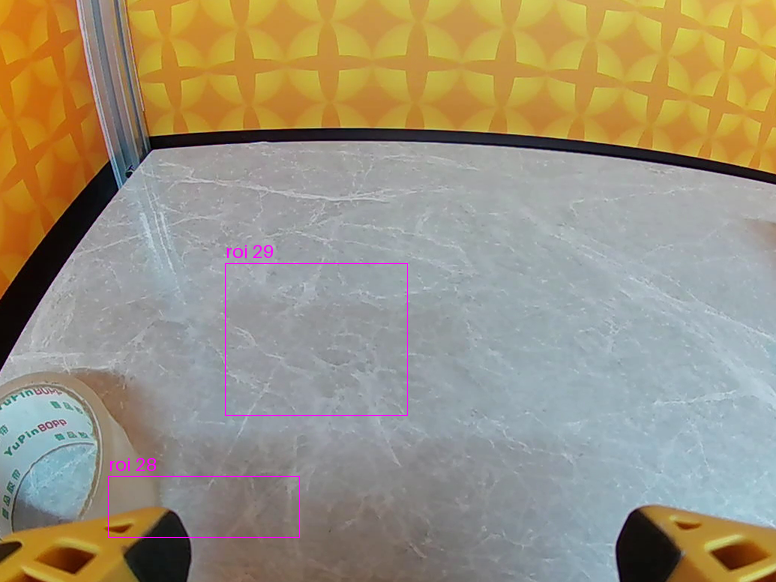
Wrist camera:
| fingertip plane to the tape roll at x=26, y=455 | 66 mm |
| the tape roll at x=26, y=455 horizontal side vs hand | left |
